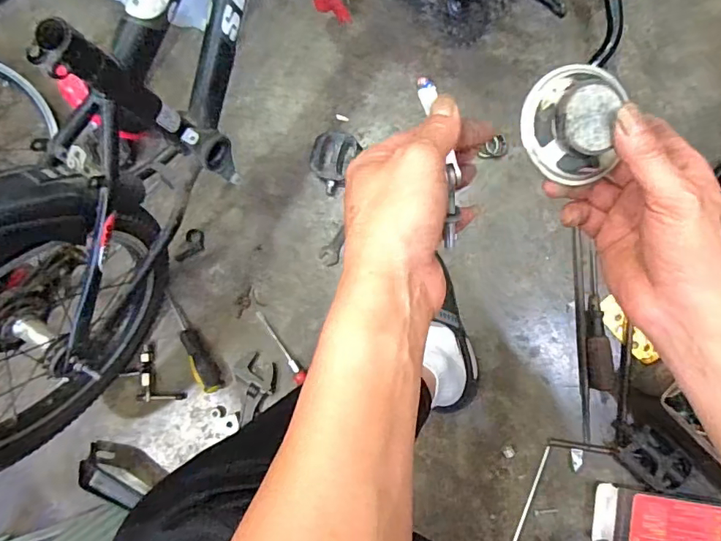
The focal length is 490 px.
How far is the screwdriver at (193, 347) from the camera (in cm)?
76.2
